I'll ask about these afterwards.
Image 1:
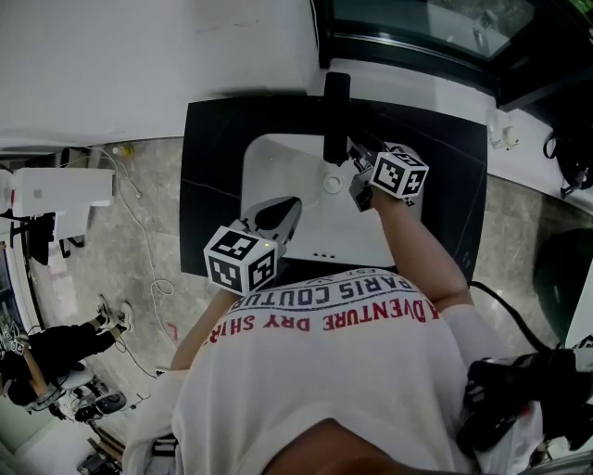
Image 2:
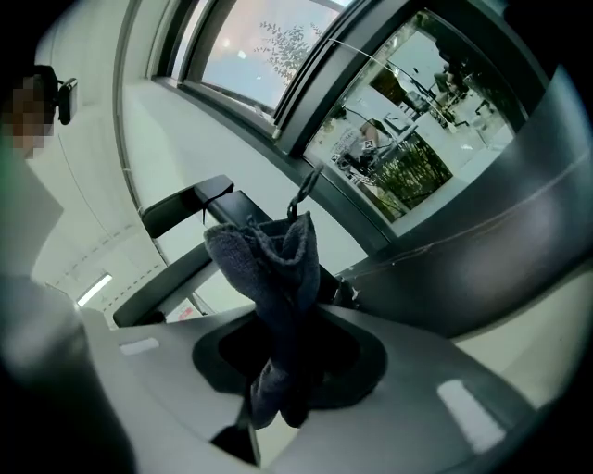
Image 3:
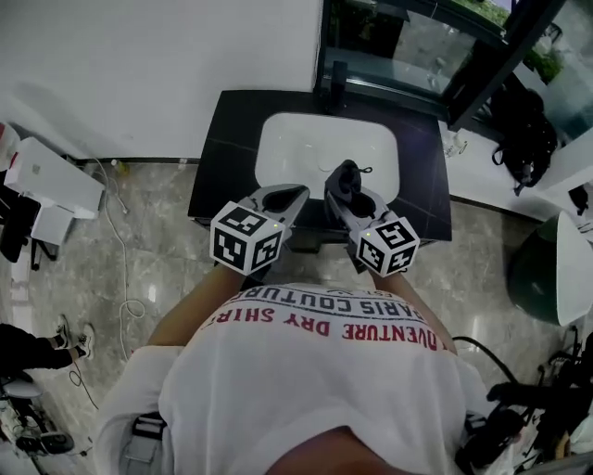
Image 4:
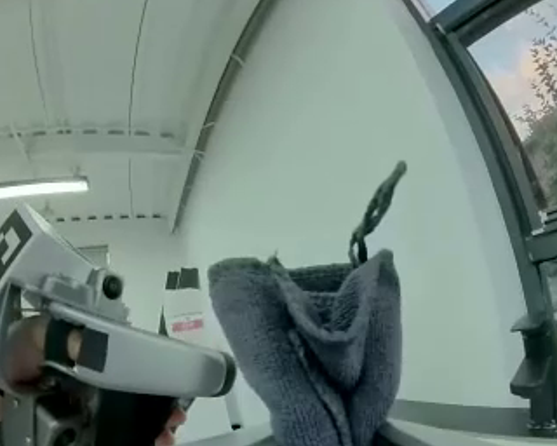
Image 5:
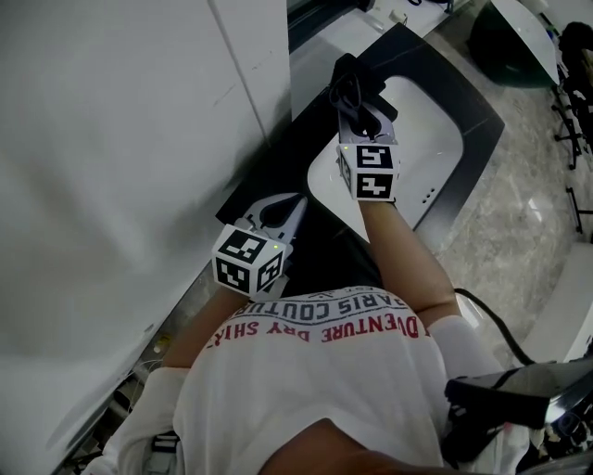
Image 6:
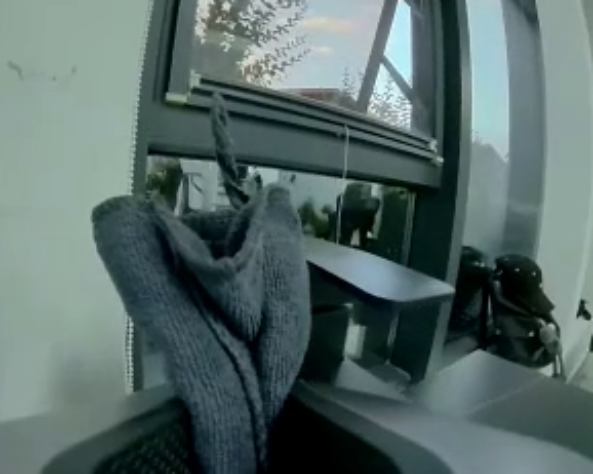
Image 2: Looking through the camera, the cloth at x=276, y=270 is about 8.2 centimetres away.
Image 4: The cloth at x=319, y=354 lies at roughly 7.3 centimetres from the camera.
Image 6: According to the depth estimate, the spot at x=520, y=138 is 128.0 centimetres from the camera.
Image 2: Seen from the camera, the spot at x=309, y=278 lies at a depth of 8.8 centimetres.
